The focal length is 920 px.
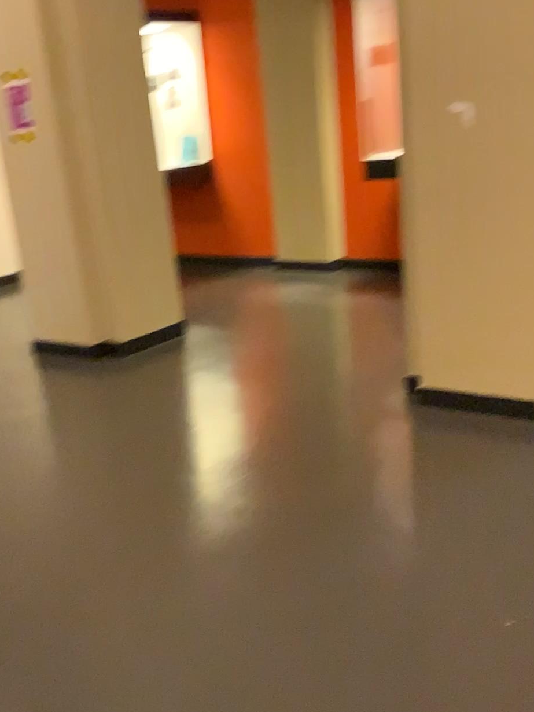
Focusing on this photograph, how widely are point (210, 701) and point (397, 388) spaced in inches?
97.4

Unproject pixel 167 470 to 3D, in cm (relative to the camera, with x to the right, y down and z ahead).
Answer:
(-40, 47, 372)

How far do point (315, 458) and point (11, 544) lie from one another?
1.24m

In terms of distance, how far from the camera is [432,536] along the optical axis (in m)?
2.99

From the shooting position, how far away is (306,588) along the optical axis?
8.98 feet

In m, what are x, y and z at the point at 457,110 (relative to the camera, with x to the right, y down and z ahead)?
(0.75, -0.96, 3.71)

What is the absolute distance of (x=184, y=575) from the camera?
113 inches

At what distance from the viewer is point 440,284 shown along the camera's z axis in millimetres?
3954

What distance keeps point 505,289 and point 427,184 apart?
54 cm

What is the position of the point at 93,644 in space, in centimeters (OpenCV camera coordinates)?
(-48, 80, 253)

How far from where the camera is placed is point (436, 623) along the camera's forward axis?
250cm

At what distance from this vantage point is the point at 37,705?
89.9 inches

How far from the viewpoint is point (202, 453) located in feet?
12.7

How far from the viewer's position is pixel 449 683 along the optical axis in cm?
224

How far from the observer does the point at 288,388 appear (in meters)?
4.66
